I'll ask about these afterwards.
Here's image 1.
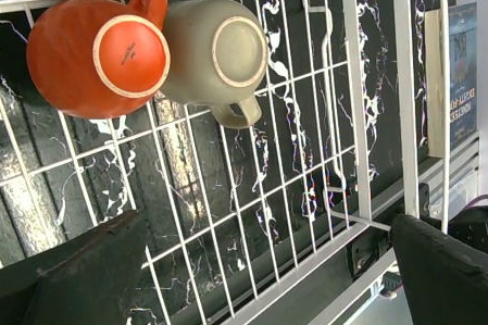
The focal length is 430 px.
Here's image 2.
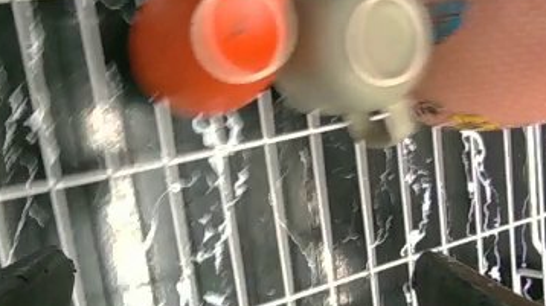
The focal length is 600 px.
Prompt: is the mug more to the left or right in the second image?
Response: right

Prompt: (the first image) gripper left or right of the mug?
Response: right

